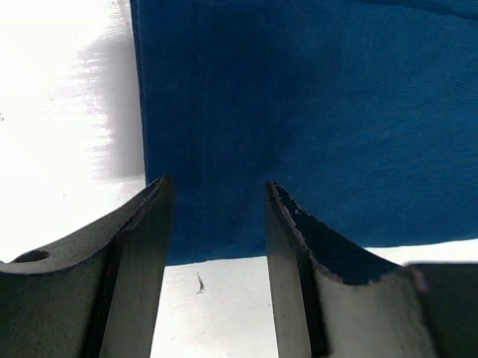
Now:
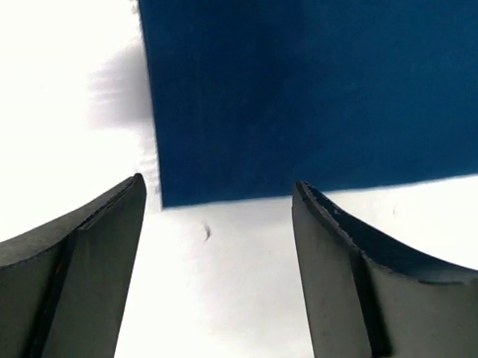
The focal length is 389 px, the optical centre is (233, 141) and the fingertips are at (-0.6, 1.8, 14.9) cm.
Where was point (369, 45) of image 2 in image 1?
[414, 89]
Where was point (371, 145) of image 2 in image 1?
[399, 200]
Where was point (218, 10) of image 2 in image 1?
[236, 38]
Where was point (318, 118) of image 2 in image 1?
[342, 168]
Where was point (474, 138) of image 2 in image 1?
out of view
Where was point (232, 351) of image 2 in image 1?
out of view
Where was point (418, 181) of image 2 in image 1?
[446, 240]
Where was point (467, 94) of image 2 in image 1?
out of view
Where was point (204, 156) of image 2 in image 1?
[206, 209]
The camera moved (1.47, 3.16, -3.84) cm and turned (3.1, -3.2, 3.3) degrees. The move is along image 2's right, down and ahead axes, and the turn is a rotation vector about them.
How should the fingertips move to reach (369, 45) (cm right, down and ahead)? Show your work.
Same point in image 1: (414, 89)
Lens distortion: small
Corrected for the turn = (414, 89) rotated by (-3.1, 3.2, -3.3) degrees = (437, 98)
Parallax in x = 437 - 369 = 68 px
Pixels from centre = 437 - 233 = 204 px
Depth = (focal length · move right - pixels from centre · move ahead) / parallax = (389 · 1.47 - 204 · (-3.84)) / 68 = (571.83 - (-783.36)) / 68 = 1355.19 / 68 = 19.9 cm
Right of the camera = (x - centre x) · depth / focal length = (369 - 233) · 19.9 / 389 = 7.0 cm
Down from the camera = (y - centre y) · depth / focal length = (45 - 141) · 19.9 / 389 = -4.9 cm
Offset = (right, down, depth) - fingertips = (7.0, -4.9, 19.9) - (-0.6, 1.8, 14.9) = (7.6, -6.7, 5.0) cm
Would the fingertips close on that exact spot? no
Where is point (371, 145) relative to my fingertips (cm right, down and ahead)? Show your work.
Same point in image 1: (399, 200)
Lens distortion: small
Corrected for the turn = (399, 200) rotated by (-3.1, 3.2, -3.3) degrees = (431, 213)
Parallax in y = 213 - 145 = 68 px
Pixels from centre = 213 - 141 = 72 px
Depth = (focal length · move down - pixels from centre · move ahead) / parallax = (389 · 3.16 - 72 · (-3.84)) / 68 = (1229.24 - (-276.48)) / 68 = 1505.72 / 68 = 22.1 cm
Right of the camera = (x - centre x) · depth / focal length = (371 - 233) · 22.1 / 389 = 7.8 cm
Down from the camera = (y - centre y) · depth / focal length = (145 - 141) · 22.1 / 389 = 0.2 cm
Offset = (right, down, depth) - fingertips = (7.8, 0.2, 22.1) - (-0.6, 1.8, 14.9) = (8.4, -1.6, 7.2) cm
Would the fingertips close on that exact spot? no
